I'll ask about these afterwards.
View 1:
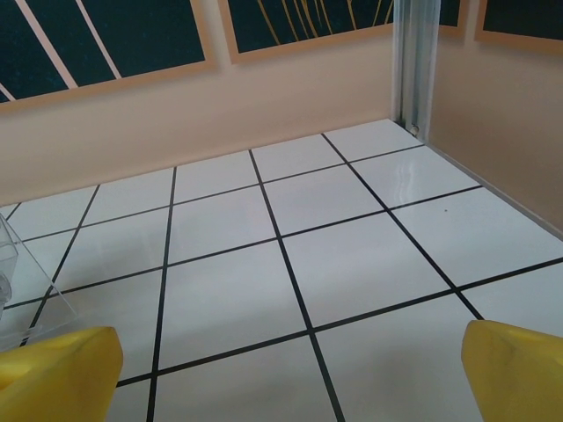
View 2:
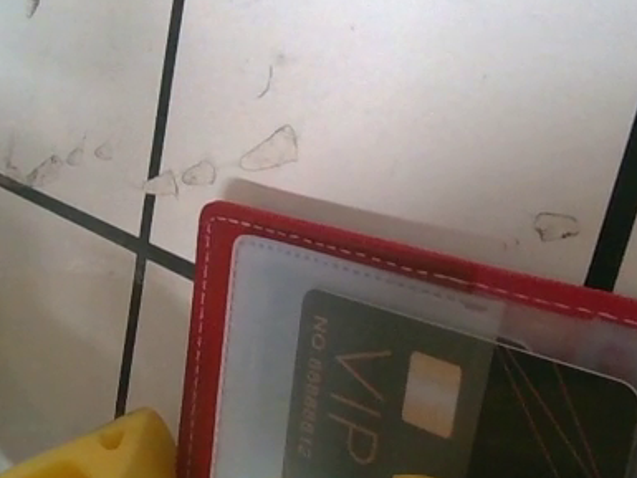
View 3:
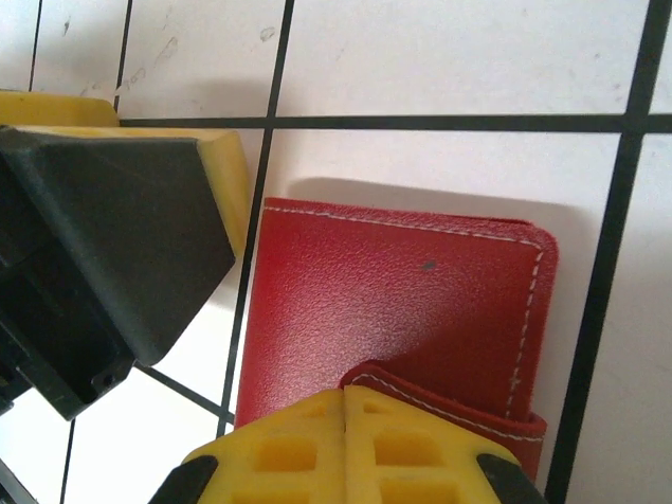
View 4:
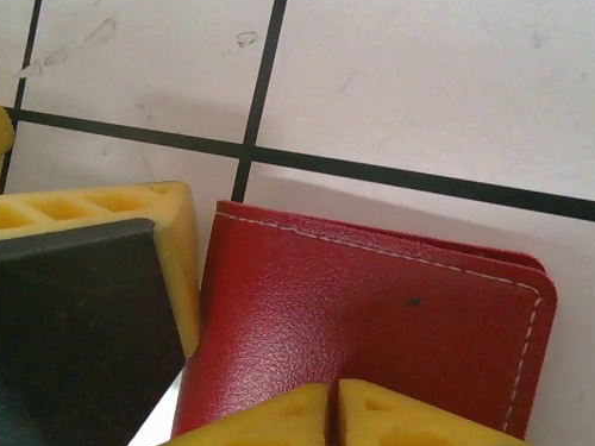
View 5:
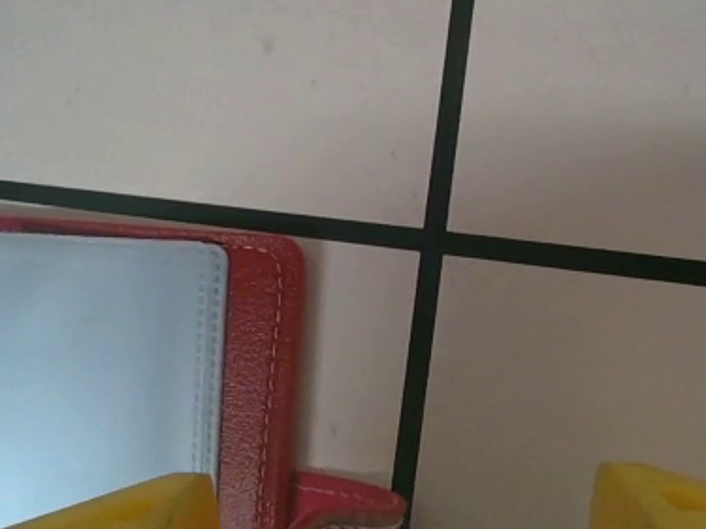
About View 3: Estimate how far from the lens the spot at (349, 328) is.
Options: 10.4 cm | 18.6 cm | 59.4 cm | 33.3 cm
10.4 cm
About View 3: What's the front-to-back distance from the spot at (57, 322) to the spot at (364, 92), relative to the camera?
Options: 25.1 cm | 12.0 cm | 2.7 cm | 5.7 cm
2.7 cm
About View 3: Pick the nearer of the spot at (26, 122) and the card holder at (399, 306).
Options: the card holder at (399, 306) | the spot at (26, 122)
the card holder at (399, 306)
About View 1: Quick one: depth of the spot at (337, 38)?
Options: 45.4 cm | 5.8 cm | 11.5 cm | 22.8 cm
45.4 cm
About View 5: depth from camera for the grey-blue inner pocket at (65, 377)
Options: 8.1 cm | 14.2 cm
14.2 cm
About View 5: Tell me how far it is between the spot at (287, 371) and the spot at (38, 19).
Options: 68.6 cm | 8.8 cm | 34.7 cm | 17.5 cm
8.8 cm
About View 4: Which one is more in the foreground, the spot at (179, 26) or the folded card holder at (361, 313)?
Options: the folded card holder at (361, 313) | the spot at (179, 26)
the folded card holder at (361, 313)
